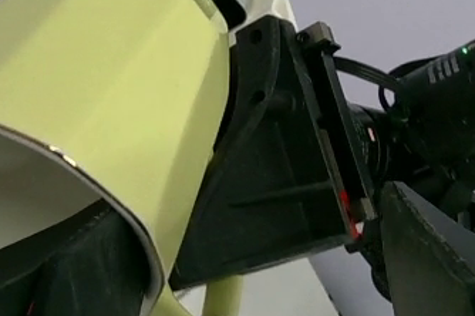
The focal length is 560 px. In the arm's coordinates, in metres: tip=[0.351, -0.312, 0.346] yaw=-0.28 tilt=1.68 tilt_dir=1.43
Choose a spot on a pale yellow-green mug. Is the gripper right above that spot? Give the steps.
Pale yellow-green mug: pixel (80, 93)
Spot straight below the gripper: below the image
Gap right in the image ≈ -0.053 m
Gap up in the image ≈ -0.003 m
Image right, in the arm's axes = (cos(yaw), sin(yaw)) = (cos(-0.28), sin(-0.28)) = (0.961, -0.276)
Image up, in the arm's axes = (-sin(yaw), cos(yaw)) = (0.276, 0.961)
Move = gap right × image right + gap up × image up = -0.053 × (0.961, -0.276) + (-0.003) × (0.276, 0.961) = (-0.052, 0.012) m
Goal = tip + move = (0.351, -0.312) + (-0.052, 0.012) = (0.299, -0.300) m
Distance to move = √((-0.052)² + 0.012²) = 0.053 m
Lined up (within 0.02 m)? 0.053 ≥ 0.02, so no
